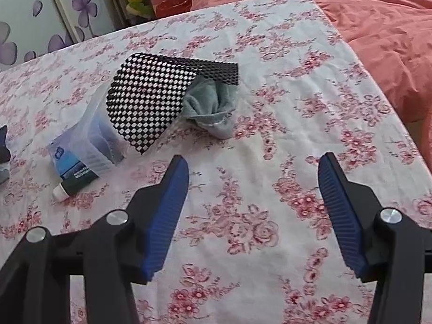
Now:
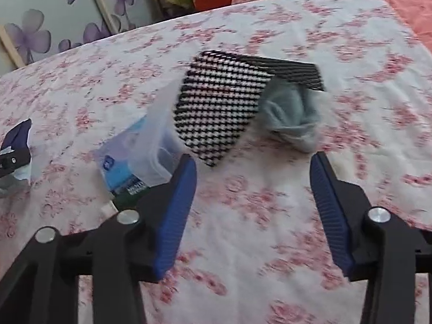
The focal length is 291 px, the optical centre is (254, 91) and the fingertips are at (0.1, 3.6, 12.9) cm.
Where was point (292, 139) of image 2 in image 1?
[206, 126]
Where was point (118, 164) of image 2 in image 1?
[67, 153]
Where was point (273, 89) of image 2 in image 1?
[194, 85]
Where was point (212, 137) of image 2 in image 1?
[142, 127]
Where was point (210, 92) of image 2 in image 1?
[140, 89]
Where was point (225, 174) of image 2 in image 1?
[153, 159]
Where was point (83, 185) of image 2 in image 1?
[40, 175]
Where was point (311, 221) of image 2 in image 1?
[221, 196]
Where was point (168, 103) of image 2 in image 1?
[101, 97]
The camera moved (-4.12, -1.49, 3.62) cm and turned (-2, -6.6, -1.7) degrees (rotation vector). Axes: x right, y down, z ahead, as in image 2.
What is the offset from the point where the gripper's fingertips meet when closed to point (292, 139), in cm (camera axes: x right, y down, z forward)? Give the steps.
Same point in image 1: (206, 126)
Lens distortion: small
Corrected for the turn = (206, 126) rotated by (2, 6.6, 1.7) degrees = (239, 114)
Shift in x = 239 - 292 = -53 px
Pixels from centre = 239 - 254 = -15 px
Depth = (focal length * move right - pixels from centre * move ahead) / shift = (291 * (-4.12) - (-15) * 3.62) / (-53) = (-1198.92 - (-54.3)) / (-53) = -1144.62 / (-53) = 21.6 cm
Right of the camera = (x - centre x) * depth / focal length = (292 - 254) * 21.6 / 291 = 2.8 cm
Down from the camera = (y - centre y) * depth / focal length = (139 - 91) * 21.6 / 291 = 3.6 cm
Offset = (right, down, depth) - fingertips = (2.8, 3.6, 21.6) - (0.1, 3.6, 12.9) = (2.7, 0.0, 8.7) cm
Would closing now pinch that exact spot? no
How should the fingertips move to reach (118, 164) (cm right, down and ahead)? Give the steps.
Same point in image 1: (67, 153)
Lens distortion: too large to triangulate
Estimated depth: about 22.2 cm
Right of the camera: about -11.5 cm
Down from the camera: about 6.2 cm
Offset = (right, down, depth) - fingertips = (-11.5, 6.2, 22.2) - (0.1, 3.6, 12.9) = (-11.6, 2.6, 9.3) cm
Would closing now pinch that exact spot? no
